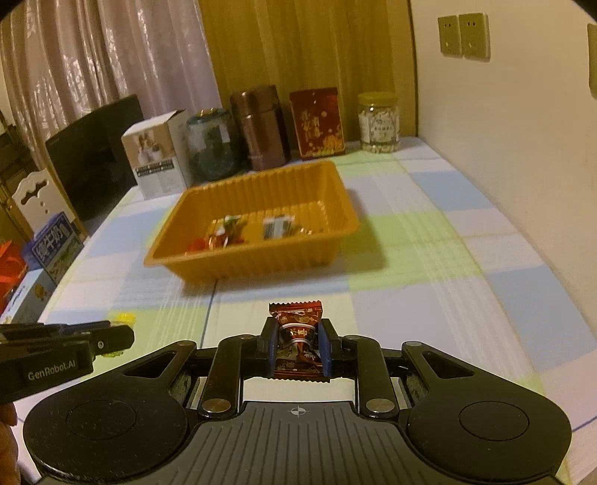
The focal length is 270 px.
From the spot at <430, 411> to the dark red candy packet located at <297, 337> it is 0.086 m.
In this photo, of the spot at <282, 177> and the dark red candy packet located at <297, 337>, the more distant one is the spot at <282, 177>.
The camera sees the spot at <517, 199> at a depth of 0.333 m.
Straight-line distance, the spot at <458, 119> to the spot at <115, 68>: 1.687 m.
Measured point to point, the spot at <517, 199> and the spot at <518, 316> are 0.208 m apart.
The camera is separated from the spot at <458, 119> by 0.452 m.
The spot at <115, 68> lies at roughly 1.051 m from the camera.
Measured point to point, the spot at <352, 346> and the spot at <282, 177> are 0.401 m apart.
